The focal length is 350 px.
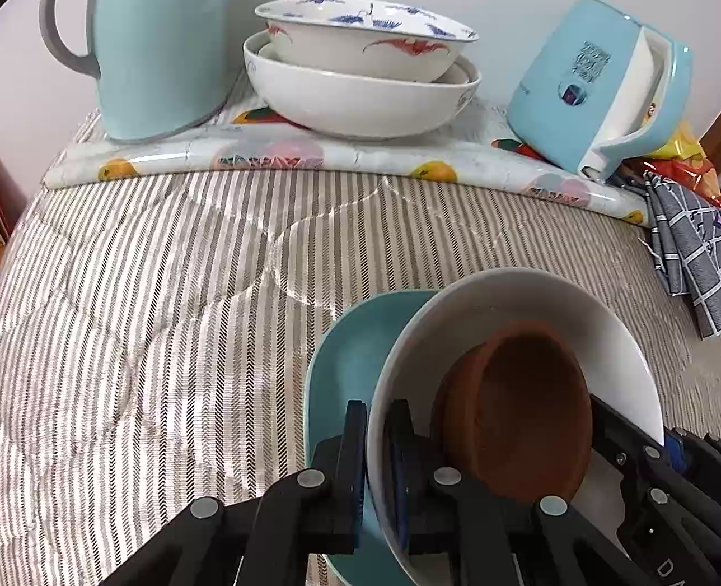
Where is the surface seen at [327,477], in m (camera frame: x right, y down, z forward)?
(-0.009, 0.045, 0.076)

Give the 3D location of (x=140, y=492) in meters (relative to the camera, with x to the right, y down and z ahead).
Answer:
(-0.115, 0.098, 0.127)

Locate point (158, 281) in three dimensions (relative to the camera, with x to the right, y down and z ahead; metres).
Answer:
(-0.123, -0.009, 0.185)

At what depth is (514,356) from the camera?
0.391 feet

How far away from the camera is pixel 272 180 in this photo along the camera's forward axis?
0.773 ft

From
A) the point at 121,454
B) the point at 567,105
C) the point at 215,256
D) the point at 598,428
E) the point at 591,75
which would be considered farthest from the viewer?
the point at 567,105

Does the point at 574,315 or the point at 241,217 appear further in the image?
the point at 241,217

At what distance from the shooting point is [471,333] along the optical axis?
4.84 inches

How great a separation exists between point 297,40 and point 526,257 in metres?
0.23

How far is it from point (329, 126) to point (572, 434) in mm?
232

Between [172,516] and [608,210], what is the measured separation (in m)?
0.43

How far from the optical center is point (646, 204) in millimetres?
284

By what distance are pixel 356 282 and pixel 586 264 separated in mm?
203

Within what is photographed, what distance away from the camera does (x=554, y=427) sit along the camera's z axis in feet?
0.38

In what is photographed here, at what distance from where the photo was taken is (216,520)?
5.9 cm

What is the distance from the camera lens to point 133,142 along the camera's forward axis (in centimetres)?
23.2

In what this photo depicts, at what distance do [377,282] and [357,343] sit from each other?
6.6cm

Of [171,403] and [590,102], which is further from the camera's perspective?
[590,102]

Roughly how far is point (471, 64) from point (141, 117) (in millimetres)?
289

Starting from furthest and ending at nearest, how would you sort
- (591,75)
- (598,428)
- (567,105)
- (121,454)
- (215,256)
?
1. (567,105)
2. (591,75)
3. (215,256)
4. (121,454)
5. (598,428)

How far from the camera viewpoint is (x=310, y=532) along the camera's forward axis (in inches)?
2.41

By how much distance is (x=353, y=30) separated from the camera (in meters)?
0.17
